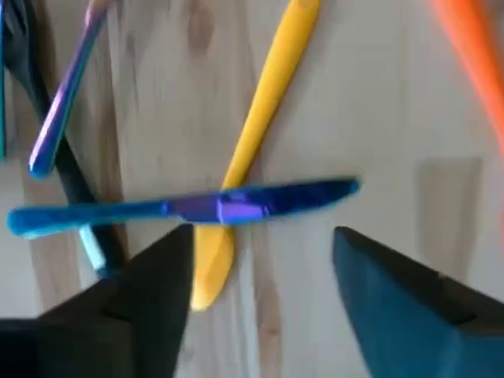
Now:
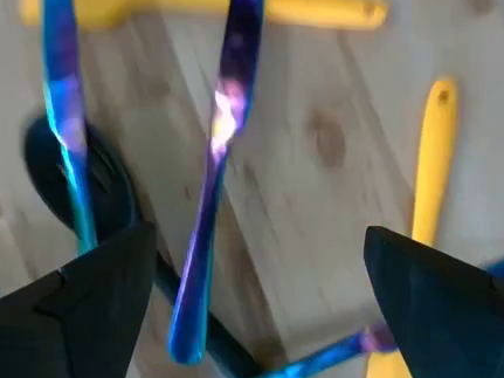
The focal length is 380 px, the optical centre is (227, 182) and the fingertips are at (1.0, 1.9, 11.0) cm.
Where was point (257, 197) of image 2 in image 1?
[131, 66]
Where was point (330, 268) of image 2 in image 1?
[173, 144]
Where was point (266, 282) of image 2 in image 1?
[121, 139]
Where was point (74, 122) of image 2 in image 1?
out of view
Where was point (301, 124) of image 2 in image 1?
[180, 5]
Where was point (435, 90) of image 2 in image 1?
out of view
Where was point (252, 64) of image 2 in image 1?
out of view
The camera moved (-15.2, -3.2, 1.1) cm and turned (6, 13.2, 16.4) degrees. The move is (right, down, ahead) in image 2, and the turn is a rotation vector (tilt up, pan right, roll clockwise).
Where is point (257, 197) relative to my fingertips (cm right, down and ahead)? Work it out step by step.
Same point in image 1: (131, 66)
Lens distortion: small
Without the rotation = (131, 66) rotated by (-6, -13.2, -16.4) degrees = (8, 146)
Disparity in x = 8 - 257 = -249 px
Pixels from centre = 8 - 227 = -219 px
Depth = (focal length · move right - pixels from centre · move ahead) / disparity = (380 · (-15.2) - (-219) · 1.1) / (-249) = (-5776 - (-240.9)) / (-249) = -5535.1 / (-249) = 22.2 cm
Right of the camera = (x - centre x) · depth / focal length = (257 - 227) · 22.2 / 380 = 1.8 cm
Down from the camera = (y - centre y) · depth / focal length = (197 - 182) · 22.2 / 380 = 0.9 cm
From the fingertips = (right, down, depth) - fingertips = (1.8, 0.9, 22.2) - (1.0, 1.9, 11.0) = (0.8, -1.0, 11.2) cm
Between the fingers? no
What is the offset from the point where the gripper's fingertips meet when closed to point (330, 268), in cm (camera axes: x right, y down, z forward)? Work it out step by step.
Same point in image 1: (173, 144)
Lens distortion: small
Without the rotation = (173, 144) rotated by (-6, -13.2, -16.4) degrees = (77, 213)
Disparity in x = 77 - 330 = -253 px
Pixels from centre = 77 - 227 = -150 px
Depth = (focal length · move right - pixels from centre · move ahead) / disparity = (380 · (-15.2) - (-150) · 1.1) / (-253) = (-5776 - (-165)) / (-253) = -5611 / (-253) = 22.2 cm
Right of the camera = (x - centre x) · depth / focal length = (330 - 227) · 22.2 / 380 = 6.0 cm
Down from the camera = (y - centre y) · depth / focal length = (268 - 182) · 22.2 / 380 = 5.0 cm
From the fingertips = (right, down, depth) - fingertips = (6.0, 5.0, 22.2) - (1.0, 1.9, 11.0) = (5.0, 3.1, 11.2) cm
Between the fingers? no
